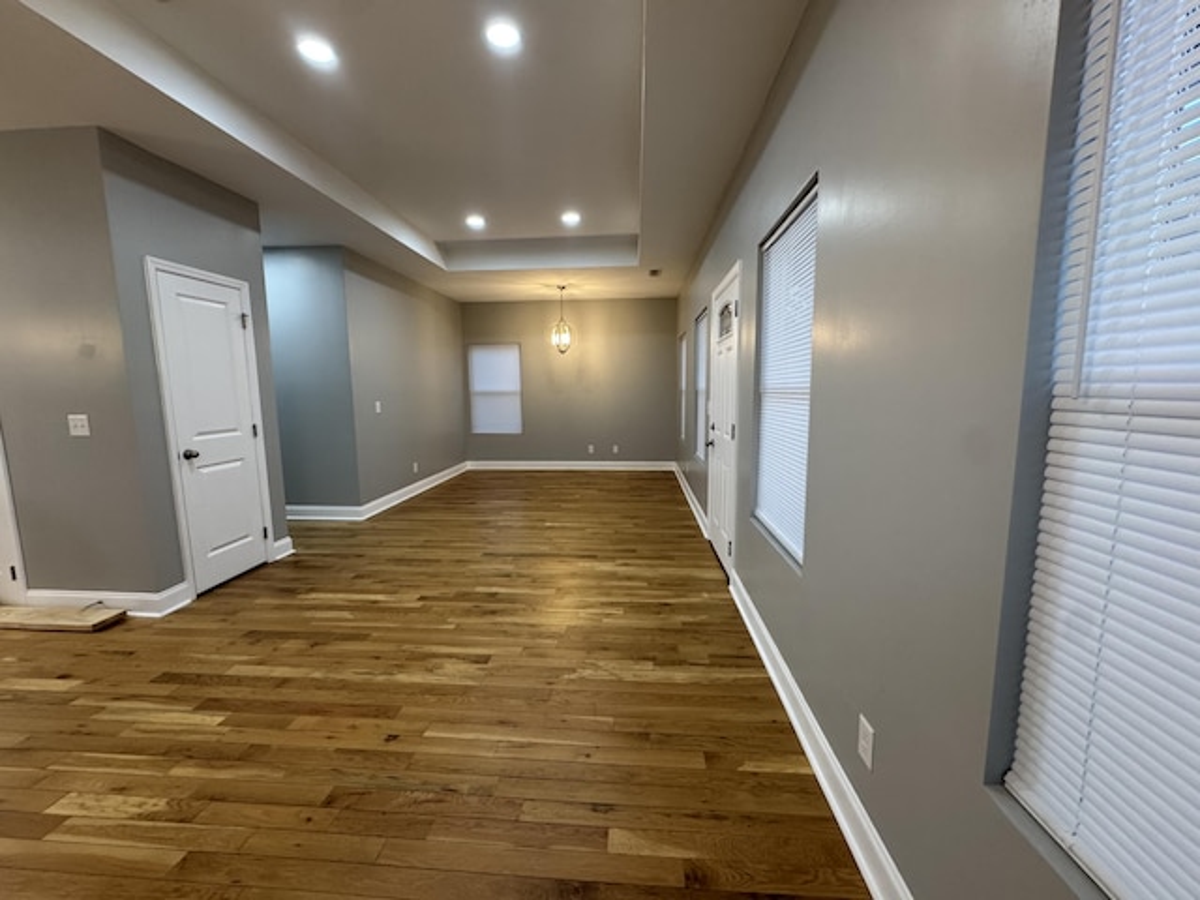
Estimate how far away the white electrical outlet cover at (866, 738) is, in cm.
138.6
